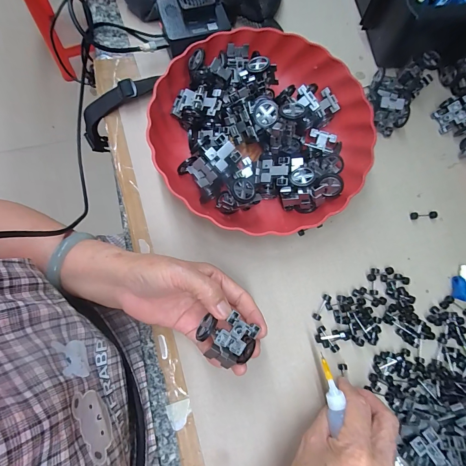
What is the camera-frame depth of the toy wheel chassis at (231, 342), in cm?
25.3
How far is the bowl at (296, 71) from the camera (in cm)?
33.2
